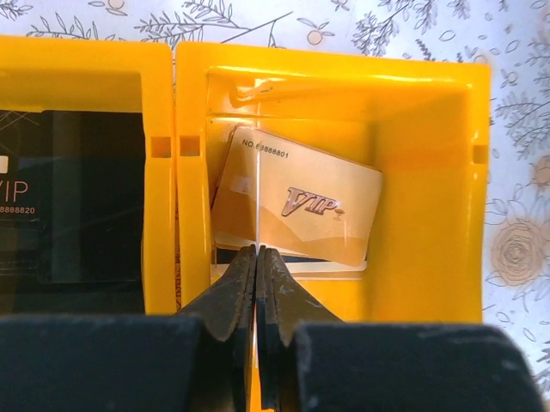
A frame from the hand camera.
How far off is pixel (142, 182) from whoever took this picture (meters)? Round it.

0.18 meters

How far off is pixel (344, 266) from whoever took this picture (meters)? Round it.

0.21 meters

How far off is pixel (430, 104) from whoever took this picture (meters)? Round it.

0.16 meters

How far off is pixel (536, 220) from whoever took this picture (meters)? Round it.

0.24 meters

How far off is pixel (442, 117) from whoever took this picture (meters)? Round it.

0.15 meters

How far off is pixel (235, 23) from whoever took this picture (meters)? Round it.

0.20 meters

